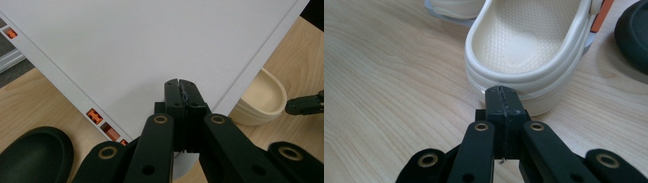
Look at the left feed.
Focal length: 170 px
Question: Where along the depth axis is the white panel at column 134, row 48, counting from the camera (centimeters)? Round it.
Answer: 12 cm.

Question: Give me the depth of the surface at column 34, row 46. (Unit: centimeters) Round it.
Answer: 11 cm.

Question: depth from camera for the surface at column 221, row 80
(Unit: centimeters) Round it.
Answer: 12 cm.

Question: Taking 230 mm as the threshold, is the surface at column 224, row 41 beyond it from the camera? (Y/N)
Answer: N.

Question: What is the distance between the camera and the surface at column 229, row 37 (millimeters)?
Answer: 138 mm.

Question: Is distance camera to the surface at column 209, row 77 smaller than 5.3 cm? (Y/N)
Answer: N.

